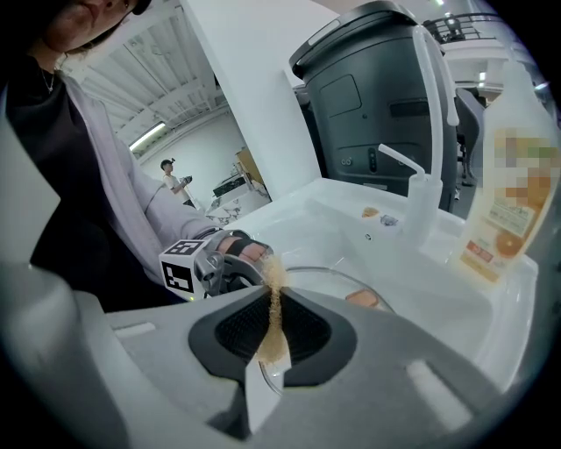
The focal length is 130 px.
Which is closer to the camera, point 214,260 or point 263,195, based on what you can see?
point 214,260

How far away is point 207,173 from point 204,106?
5.173 feet

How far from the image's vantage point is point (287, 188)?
597 mm

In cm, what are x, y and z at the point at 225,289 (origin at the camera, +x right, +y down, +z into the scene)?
(-8.8, 11.5, 19.9)

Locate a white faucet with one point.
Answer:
[436, 132]

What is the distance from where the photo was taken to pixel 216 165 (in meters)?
2.96

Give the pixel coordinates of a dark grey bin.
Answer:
(377, 106)

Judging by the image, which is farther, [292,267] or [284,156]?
[284,156]

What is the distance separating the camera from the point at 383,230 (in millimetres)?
241

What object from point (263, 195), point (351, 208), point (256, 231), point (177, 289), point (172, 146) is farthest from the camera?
point (172, 146)

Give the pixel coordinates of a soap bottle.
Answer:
(504, 203)

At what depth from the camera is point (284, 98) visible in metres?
0.43

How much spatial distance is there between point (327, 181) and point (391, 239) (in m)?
0.35

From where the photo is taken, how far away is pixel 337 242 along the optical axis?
0.38 m

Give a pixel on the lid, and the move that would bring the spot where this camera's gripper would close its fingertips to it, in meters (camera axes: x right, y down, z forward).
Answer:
(329,283), offset (0.150, 0.123, 0.235)

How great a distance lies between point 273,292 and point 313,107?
698mm

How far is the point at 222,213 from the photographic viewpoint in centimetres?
80.8

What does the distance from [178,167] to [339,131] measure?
3630 mm

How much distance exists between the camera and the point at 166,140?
2282 millimetres

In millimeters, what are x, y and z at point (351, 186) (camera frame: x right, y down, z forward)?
(238, -114, 391)

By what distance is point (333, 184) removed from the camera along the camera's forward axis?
1.530ft
